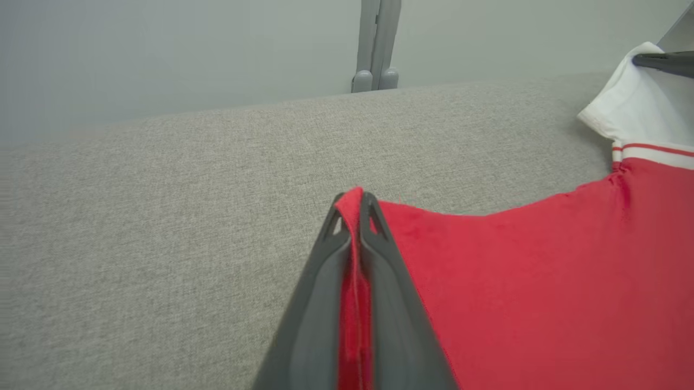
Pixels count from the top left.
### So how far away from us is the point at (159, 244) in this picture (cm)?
14.8

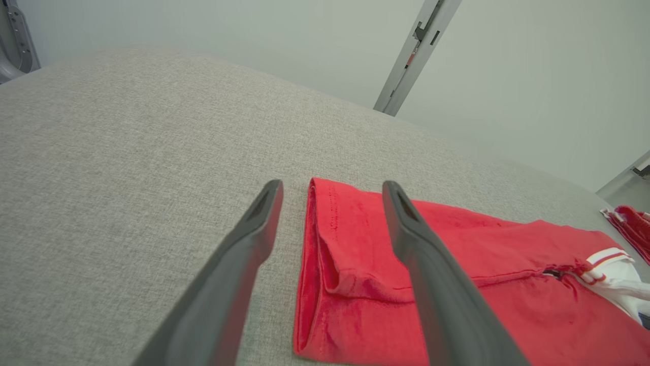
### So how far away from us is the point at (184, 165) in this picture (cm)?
20.2

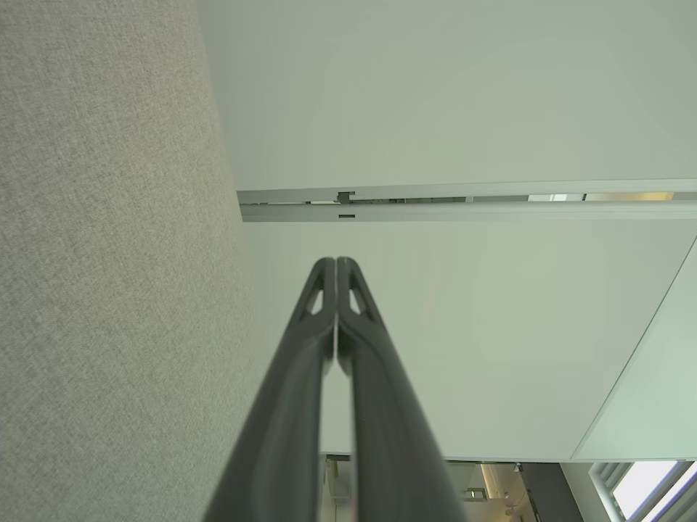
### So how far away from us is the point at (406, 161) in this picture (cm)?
68.8

